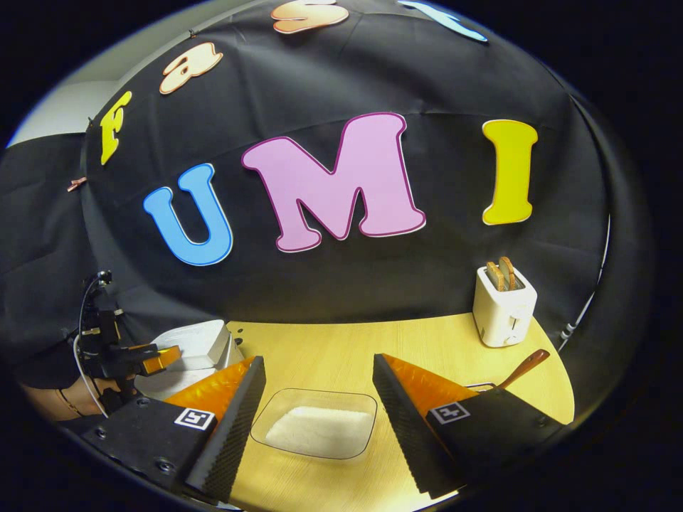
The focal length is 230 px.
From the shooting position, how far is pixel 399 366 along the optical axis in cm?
12.0

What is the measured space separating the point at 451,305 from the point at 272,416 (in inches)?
24.60

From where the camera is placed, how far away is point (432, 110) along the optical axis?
0.37 m

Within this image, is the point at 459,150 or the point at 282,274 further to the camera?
the point at 282,274

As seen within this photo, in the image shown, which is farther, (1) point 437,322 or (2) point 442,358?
(1) point 437,322

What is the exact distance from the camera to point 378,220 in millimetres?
516

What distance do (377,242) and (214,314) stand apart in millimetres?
708

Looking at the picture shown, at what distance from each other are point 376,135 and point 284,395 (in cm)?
71.8

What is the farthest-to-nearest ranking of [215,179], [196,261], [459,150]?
[196,261], [215,179], [459,150]

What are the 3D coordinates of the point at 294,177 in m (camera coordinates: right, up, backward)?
(-0.098, 0.195, -0.463)

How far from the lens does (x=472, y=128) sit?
375mm

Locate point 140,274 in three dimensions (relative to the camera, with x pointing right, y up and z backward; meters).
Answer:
(-0.830, -0.083, -0.676)

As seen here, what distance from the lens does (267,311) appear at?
740 millimetres

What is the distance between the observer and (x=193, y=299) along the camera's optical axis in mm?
723

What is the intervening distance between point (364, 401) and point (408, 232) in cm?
46.1

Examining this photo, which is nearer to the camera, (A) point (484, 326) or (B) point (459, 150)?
(B) point (459, 150)

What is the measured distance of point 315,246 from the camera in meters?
0.56

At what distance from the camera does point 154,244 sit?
58.4 cm

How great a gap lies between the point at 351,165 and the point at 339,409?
606 mm

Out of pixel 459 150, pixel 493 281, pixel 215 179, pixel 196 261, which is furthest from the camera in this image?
pixel 196 261

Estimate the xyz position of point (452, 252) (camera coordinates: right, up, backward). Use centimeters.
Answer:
(29.8, 1.4, -56.0)

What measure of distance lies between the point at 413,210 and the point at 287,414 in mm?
611

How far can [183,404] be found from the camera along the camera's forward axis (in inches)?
2.55
